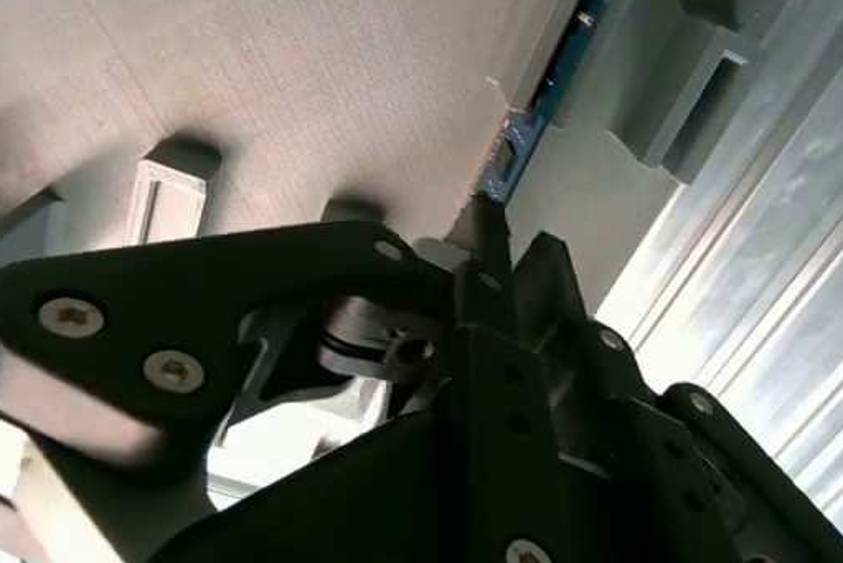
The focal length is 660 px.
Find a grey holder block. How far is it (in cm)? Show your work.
Location: (177, 172)
Edge pixels: (133, 188), (204, 203)
Size in pixels = sqrt((204 - 133)^2 + (203 - 188)^2) = 73 px
Physical size: about 1.8 cm
Distance from the camera = focal length * physical size / size in pixels = 660 * 1.8 / 73 = 16.3 cm
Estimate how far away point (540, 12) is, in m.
0.149
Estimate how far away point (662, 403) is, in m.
0.122
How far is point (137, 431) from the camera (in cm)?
6.8
